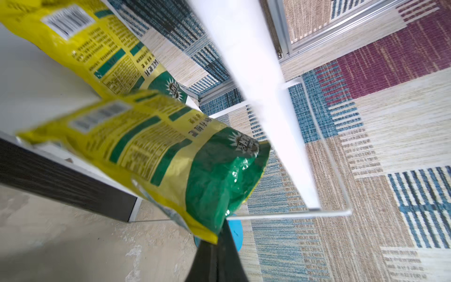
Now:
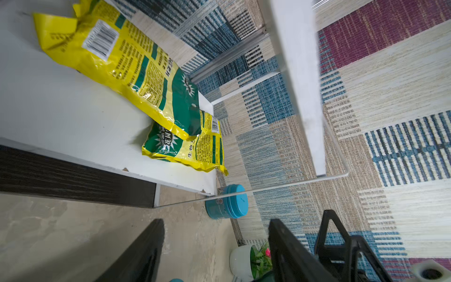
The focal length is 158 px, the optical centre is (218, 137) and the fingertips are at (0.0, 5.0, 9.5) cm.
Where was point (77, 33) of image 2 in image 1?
[42, 9]
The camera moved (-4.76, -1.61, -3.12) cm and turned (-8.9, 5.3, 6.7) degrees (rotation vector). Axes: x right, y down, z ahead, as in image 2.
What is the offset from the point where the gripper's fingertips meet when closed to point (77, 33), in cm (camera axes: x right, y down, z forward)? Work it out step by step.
Match in image 1: (42, 9)
Lens distortion: small
Without the rotation = (42, 9) rotated by (8.9, -5.3, -6.7) degrees = (-50, -30)
Shift in x = -50 - 77 = -127 px
Pixels from centre = -50 - 218 = -268 px
Depth = (focal length * move right - pixels from centre * move ahead) / shift = (158 * (-4.76) - (-268) * (-3.12)) / (-127) = (-752.08 - 836.16) / (-127) = -1588.24 / (-127) = 12.5 cm
Right of the camera: about -11.1 cm
Down from the camera: about -7.7 cm
From the fingertips = (right, down, depth) - fingertips = (-11.1, -7.7, 12.5) - (0.0, 5.0, 9.5) = (-11.1, -12.7, 3.0) cm
Between the fingers? no
